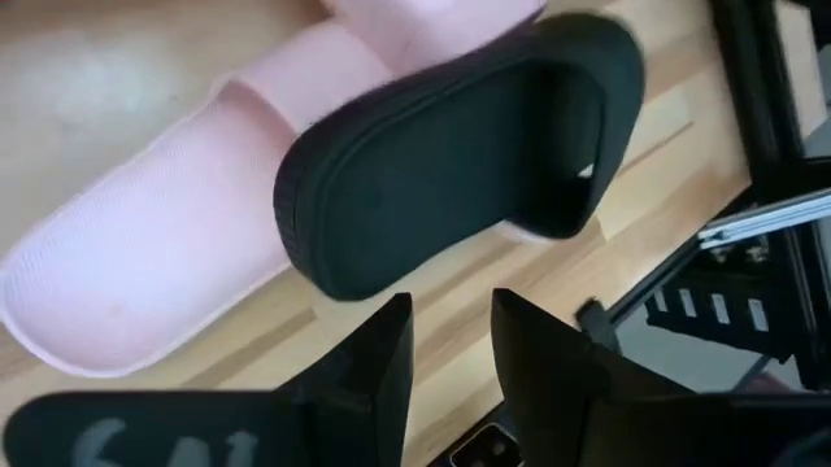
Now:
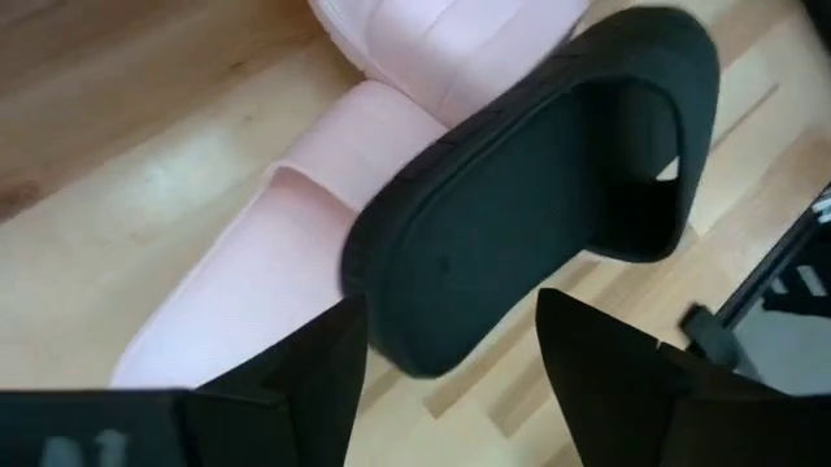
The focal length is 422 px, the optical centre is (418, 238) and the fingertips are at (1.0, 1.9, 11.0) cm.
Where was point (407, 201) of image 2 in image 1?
[351, 126]
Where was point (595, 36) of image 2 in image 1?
[548, 25]
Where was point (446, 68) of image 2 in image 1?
[408, 23]
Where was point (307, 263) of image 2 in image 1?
[241, 183]
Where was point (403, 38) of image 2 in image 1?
out of view
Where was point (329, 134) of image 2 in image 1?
[284, 60]
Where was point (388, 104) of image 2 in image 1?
[348, 46]
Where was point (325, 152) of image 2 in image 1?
[279, 74]
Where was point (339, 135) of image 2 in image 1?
[295, 64]
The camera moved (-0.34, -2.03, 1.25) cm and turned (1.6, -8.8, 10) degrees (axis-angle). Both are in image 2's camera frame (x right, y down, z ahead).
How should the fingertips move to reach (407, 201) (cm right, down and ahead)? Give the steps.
Same point in image 1: (351, 126)
Lens distortion: small
Corrected for the turn = (351, 126) rotated by (-1.6, 8.8, -10) degrees = (399, 148)
Parallax in y = 148 - 201 = -53 px
Pixels from centre = 148 - 238 = -90 px
Depth = (focal length * move down - pixels from centre * move ahead) / parallax = (422 * (-2.03) - (-90) * 1.25) / (-53) = (-856.66 - (-112.5)) / (-53) = -744.16 / (-53) = 14.0 cm
Right of the camera = (x - centre x) * depth / focal length = (407 - 418) * 14.0 / 422 = -0.4 cm
Down from the camera = (y - centre y) * depth / focal length = (201 - 238) * 14.0 / 422 = -1.2 cm
From the fingertips = (right, down, depth) - fingertips = (-0.4, -1.2, 14.0) - (1.0, 1.9, 11.0) = (-1.4, -3.1, 3.0) cm
Between the fingers? no
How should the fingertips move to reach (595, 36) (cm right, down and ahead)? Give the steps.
Same point in image 1: (548, 25)
Lens distortion: small
Corrected for the turn = (548, 25) rotated by (-1.6, 8.8, -10) degrees = (579, 3)
Parallax in y = 3 - 36 = -33 px
Pixels from centre = 3 - 238 = -235 px
Depth = (focal length * move down - pixels from centre * move ahead) / parallax = (422 * (-2.03) - (-235) * 1.25) / (-33) = (-856.66 - (-293.75)) / (-33) = -562.91 / (-33) = 17.1 cm
Right of the camera = (x - centre x) * depth / focal length = (595 - 418) * 17.1 / 422 = 7.2 cm
Down from the camera = (y - centre y) * depth / focal length = (36 - 238) * 17.1 / 422 = -8.2 cm
From the fingertips = (right, down, depth) - fingertips = (7.2, -8.2, 17.1) - (1.0, 1.9, 11.0) = (6.2, -10.1, 6.1) cm
Between the fingers? no
